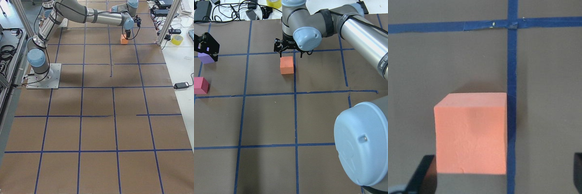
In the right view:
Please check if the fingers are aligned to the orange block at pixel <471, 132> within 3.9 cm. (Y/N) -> Y.
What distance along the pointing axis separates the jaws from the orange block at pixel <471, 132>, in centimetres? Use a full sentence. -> The forward distance from the fingertips along the tool axis to the orange block at pixel <471, 132> is 2.8 cm.
